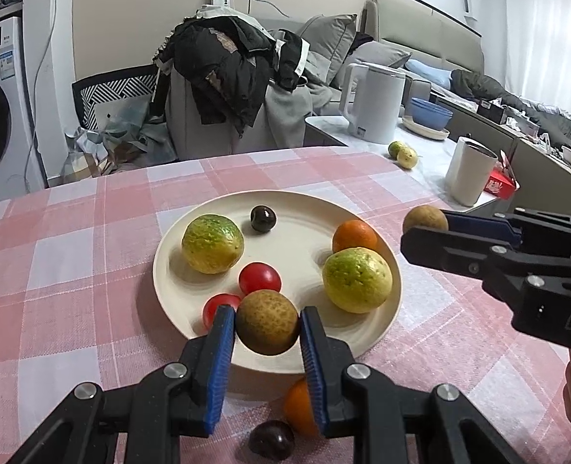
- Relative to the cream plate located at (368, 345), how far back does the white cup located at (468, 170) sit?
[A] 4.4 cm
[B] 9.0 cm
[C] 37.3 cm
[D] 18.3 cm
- C
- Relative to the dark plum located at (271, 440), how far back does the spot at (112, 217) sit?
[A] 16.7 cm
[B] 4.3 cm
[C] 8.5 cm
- A
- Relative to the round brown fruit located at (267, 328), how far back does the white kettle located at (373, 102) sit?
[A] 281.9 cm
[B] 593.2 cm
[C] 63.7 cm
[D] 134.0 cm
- C
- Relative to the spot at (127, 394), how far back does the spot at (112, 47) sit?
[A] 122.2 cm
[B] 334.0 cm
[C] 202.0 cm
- A
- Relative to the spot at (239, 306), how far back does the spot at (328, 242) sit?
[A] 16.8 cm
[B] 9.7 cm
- A
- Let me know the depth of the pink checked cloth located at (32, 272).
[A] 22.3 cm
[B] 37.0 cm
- A
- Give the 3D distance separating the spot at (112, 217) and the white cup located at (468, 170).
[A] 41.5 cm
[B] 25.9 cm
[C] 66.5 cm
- C
